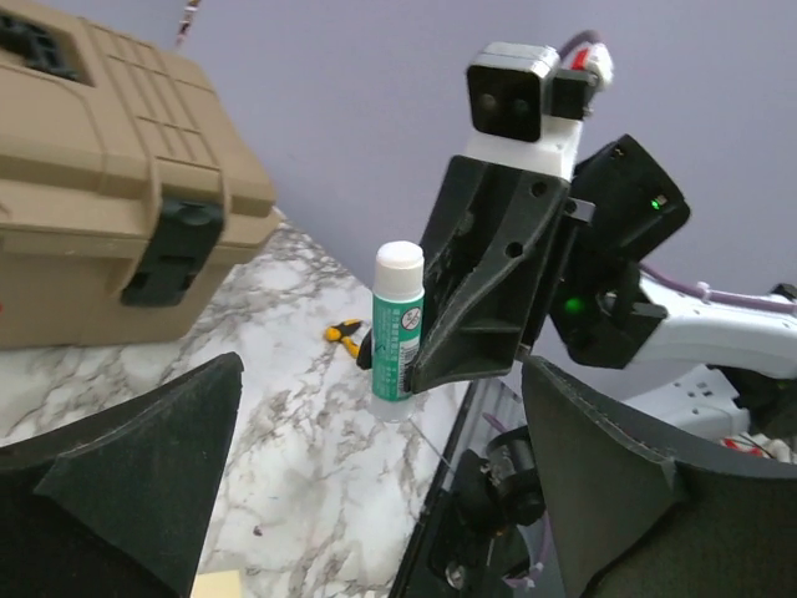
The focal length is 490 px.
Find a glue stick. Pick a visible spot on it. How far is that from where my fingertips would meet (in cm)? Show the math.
Where the fingertips would meet: pixel (380, 367), depth ≈ 14.9 cm
Glue stick: pixel (400, 258), depth ≈ 17.2 cm
Forward = object depth − fingertip depth = 17.2 − 14.9 = 2.3 cm
Right of the fingertips ≈ 0.6 cm
Down from the fingertips ≈ -3.5 cm
Total distance = √(forward² + right² + down²) = √(2.3² + 0.6² + (-3.5)²) = 4.2 cm
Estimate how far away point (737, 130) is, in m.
0.62
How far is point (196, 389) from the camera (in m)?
0.12
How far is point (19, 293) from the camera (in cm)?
35.6
